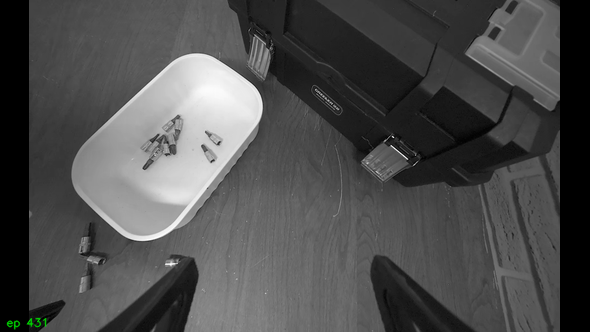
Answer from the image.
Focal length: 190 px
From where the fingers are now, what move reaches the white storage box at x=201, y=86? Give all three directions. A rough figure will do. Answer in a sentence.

From the current fingertip position, the white storage box at x=201, y=86 is reached by moving 16 cm left, 5 cm up and 30 cm forward.

